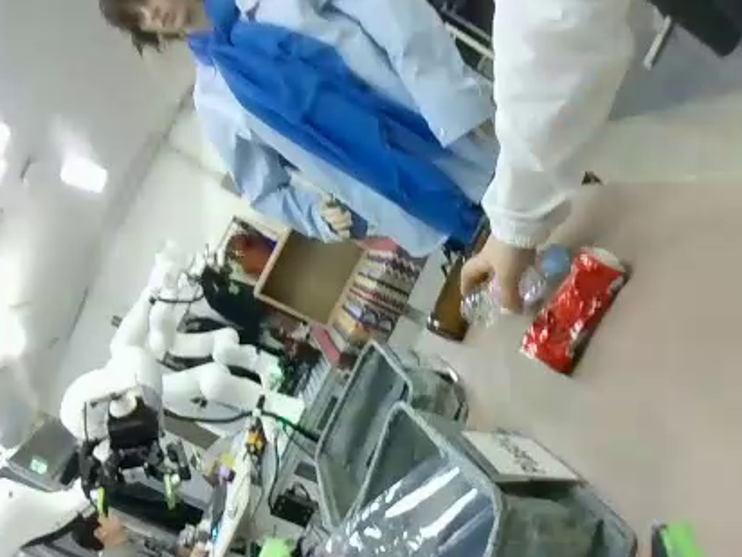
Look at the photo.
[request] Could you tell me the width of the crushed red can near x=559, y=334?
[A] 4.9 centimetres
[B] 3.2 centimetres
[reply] [A] 4.9 centimetres
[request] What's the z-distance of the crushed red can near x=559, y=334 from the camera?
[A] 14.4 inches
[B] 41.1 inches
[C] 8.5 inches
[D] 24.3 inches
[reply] [D] 24.3 inches
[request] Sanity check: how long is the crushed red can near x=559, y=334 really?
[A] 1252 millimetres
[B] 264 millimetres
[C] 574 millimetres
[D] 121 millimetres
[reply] [D] 121 millimetres
